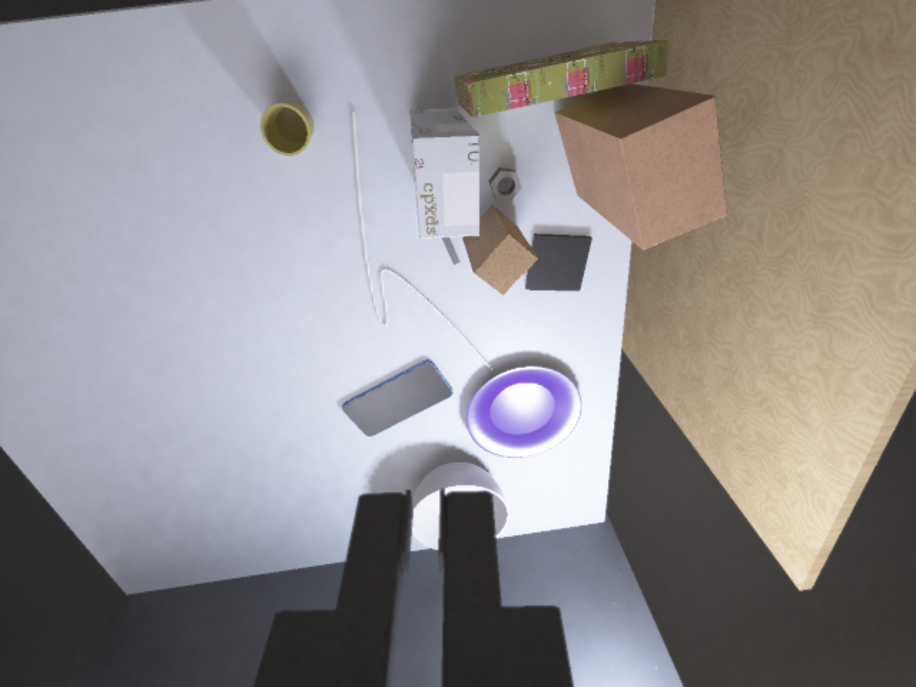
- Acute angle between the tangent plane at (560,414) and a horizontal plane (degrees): 21 degrees
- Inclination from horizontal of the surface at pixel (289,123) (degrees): 0 degrees
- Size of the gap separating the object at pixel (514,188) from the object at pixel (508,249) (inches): 0.4 inches
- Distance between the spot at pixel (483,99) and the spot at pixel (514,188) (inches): 6.1 inches
